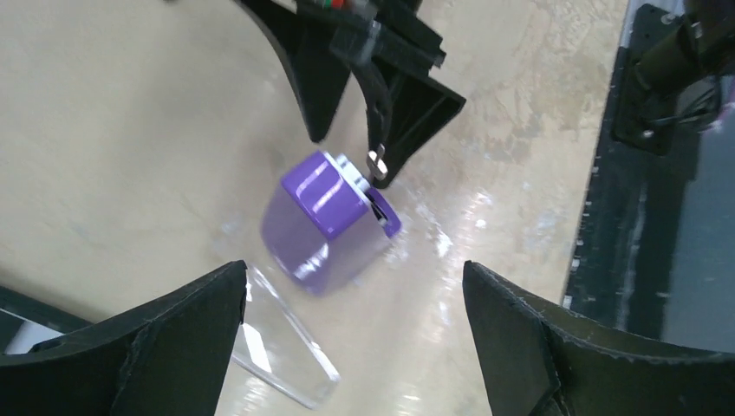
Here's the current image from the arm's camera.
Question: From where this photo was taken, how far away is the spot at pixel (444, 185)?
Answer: about 0.397 m

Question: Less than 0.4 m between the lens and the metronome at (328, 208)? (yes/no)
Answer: yes

